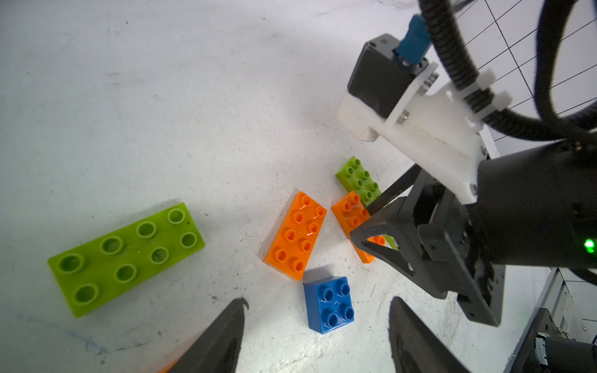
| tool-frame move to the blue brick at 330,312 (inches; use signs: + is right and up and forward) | +0.7, -2.3, +1.4 |
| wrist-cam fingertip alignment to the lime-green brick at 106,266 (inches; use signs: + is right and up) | -4.1, +0.1 |
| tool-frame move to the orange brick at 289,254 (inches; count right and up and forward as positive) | -0.5, -1.2, +2.4 |
